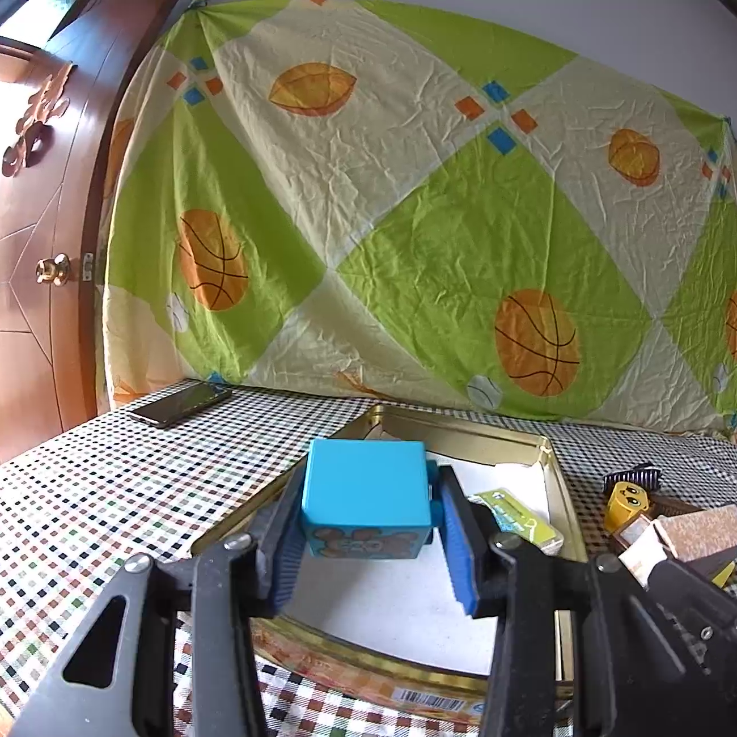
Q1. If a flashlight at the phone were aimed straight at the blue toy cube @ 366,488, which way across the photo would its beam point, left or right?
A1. right

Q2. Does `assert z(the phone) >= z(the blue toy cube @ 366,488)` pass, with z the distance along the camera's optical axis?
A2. yes

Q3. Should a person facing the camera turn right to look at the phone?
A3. yes

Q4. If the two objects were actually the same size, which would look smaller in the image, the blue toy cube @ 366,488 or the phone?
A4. the phone

